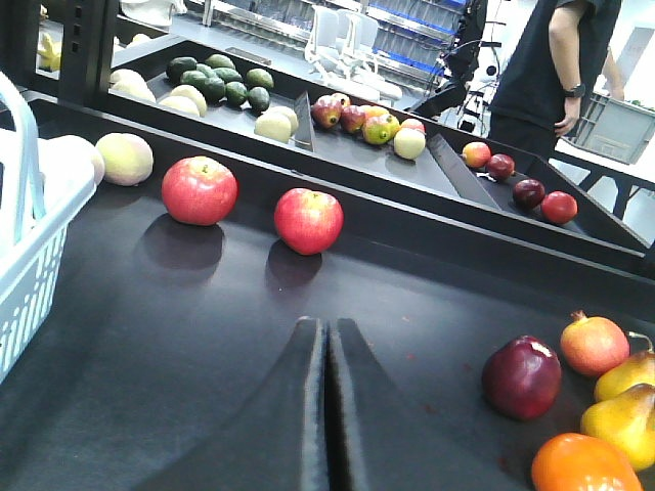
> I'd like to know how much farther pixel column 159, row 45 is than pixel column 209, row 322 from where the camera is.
762 millimetres.
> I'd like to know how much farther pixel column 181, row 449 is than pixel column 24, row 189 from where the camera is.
103 millimetres.
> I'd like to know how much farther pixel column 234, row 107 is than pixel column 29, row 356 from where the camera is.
856 millimetres.
